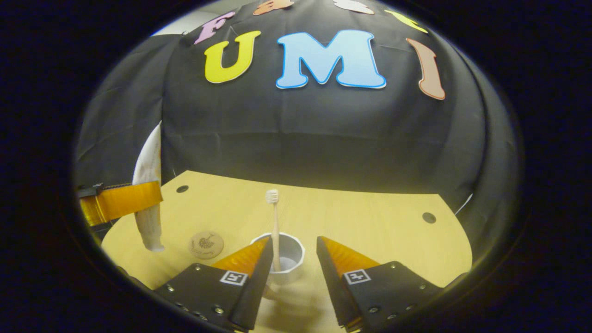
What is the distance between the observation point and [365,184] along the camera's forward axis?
1.616ft

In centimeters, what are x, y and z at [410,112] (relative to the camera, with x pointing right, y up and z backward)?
(36.3, 21.0, -33.9)

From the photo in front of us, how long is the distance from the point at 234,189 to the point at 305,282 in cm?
39.9

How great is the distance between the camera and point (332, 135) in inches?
17.96

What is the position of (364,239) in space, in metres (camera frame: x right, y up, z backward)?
(0.156, -0.182, -0.285)

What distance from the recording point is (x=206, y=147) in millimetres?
622

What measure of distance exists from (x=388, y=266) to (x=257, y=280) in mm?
87

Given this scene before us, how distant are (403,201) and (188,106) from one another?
1.06 meters

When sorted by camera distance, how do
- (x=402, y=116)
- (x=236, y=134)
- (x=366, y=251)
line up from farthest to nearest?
(x=236, y=134) > (x=402, y=116) > (x=366, y=251)

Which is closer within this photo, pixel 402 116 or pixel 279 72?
pixel 402 116

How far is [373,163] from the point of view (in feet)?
1.49

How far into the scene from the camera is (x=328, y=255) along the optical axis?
0.339 feet

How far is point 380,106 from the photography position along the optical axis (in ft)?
1.21

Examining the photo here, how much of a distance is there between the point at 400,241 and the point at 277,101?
1.966ft

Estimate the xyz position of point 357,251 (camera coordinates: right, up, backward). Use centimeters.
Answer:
(13.0, -19.7, -25.7)

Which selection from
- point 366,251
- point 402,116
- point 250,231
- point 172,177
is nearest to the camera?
point 366,251

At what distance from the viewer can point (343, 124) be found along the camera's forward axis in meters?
0.43

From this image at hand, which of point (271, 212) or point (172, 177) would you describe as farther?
point (172, 177)

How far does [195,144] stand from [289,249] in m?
0.72

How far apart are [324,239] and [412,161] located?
477 millimetres

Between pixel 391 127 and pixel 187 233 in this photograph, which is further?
pixel 391 127

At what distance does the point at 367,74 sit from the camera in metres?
0.33

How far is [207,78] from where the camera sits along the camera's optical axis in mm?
477
